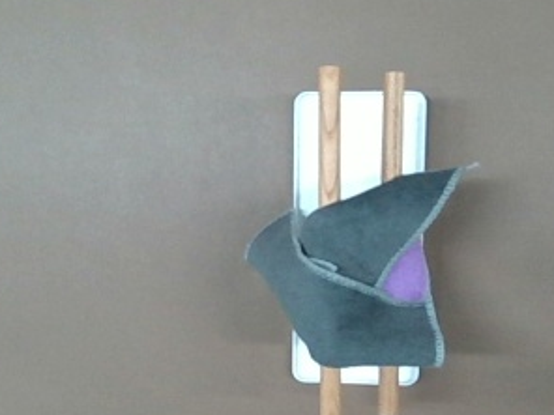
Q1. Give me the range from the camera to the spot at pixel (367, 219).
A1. 18.4 inches

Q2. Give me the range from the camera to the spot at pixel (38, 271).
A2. 25.2 inches

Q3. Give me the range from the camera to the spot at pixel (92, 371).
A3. 25.0 inches

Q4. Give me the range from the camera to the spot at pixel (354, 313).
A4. 18.2 inches

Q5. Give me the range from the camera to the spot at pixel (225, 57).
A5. 24.2 inches

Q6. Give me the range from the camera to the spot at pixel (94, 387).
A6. 25.0 inches

